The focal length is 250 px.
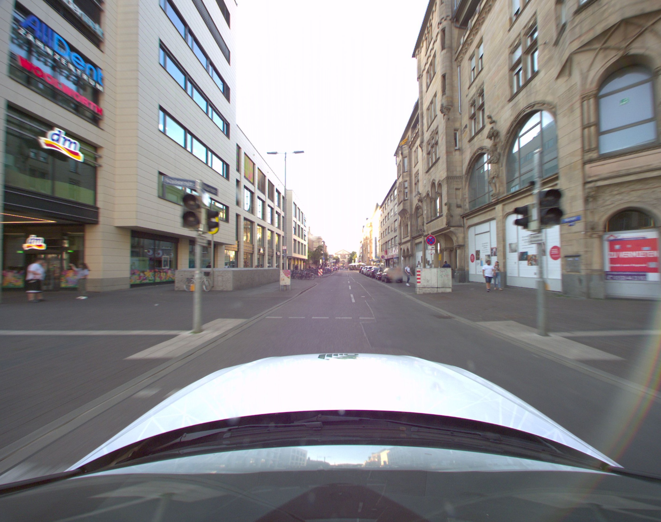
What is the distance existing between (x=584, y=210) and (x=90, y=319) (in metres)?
17.4

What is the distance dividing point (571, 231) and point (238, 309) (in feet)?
44.2

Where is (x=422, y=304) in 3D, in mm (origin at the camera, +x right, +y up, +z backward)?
(3835, -1926, -10796)

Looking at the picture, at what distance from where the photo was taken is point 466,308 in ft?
30.5

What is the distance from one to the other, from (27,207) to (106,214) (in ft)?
11.0

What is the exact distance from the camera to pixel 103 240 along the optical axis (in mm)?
13757

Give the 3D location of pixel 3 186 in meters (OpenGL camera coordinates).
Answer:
(-13.07, 2.85, -9.75)

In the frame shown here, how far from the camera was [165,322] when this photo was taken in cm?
727

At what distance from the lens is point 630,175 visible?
827 centimetres

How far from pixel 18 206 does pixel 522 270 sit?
23.7 metres

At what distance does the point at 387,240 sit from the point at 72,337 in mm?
52220

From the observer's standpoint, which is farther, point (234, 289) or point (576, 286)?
point (234, 289)

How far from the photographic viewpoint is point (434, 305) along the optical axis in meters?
10.3

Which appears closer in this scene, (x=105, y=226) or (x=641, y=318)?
(x=641, y=318)

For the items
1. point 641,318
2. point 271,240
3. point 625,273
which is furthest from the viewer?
point 271,240

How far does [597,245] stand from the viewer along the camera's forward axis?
30.2 ft

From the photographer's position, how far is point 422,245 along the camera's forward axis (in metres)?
29.8

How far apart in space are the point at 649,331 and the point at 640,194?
231 inches

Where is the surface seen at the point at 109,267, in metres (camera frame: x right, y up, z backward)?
(-12.87, -0.44, -14.08)

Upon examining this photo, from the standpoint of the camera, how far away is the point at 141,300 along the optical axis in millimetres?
12139

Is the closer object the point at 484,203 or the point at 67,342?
the point at 67,342

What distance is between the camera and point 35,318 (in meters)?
7.81

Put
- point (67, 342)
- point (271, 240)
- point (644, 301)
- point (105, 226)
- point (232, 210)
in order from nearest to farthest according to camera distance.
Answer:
1. point (67, 342)
2. point (644, 301)
3. point (105, 226)
4. point (232, 210)
5. point (271, 240)
